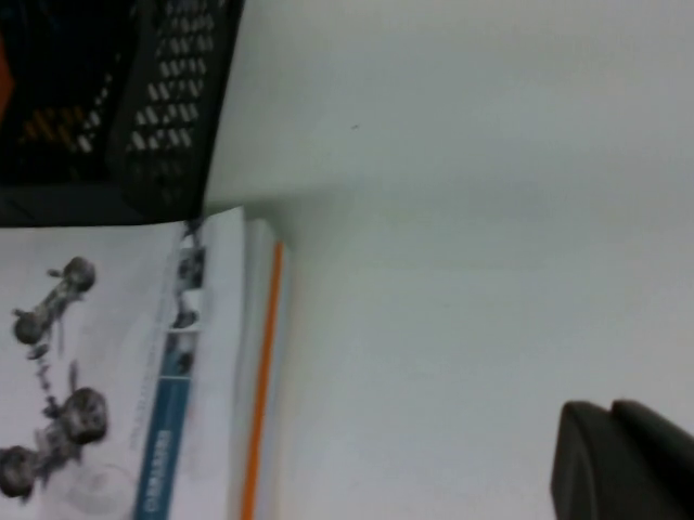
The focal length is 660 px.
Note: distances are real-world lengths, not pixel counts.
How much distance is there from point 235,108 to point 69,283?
172mm

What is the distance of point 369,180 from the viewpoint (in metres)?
0.428

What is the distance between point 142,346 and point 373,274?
14.2cm

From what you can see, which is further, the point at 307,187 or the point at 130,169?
the point at 307,187

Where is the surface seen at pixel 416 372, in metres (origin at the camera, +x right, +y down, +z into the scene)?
(0.040, 0.054, 0.365)

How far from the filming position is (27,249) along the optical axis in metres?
0.437

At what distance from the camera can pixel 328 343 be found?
38.6 centimetres

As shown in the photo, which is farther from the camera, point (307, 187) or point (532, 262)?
point (307, 187)

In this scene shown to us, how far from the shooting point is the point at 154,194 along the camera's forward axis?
1.341 ft

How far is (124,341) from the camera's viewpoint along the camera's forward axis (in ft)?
1.273

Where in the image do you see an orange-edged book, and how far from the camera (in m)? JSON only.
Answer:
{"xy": [261, 369], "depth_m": 0.368}

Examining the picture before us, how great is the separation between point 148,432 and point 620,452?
0.310 metres

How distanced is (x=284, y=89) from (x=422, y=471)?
0.288 metres

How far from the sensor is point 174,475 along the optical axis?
0.347m

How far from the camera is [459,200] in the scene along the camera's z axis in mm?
405

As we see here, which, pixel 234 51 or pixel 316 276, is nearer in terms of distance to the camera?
pixel 316 276

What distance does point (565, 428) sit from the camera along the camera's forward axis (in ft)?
0.374

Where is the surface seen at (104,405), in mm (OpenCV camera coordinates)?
(-136, 74, 375)
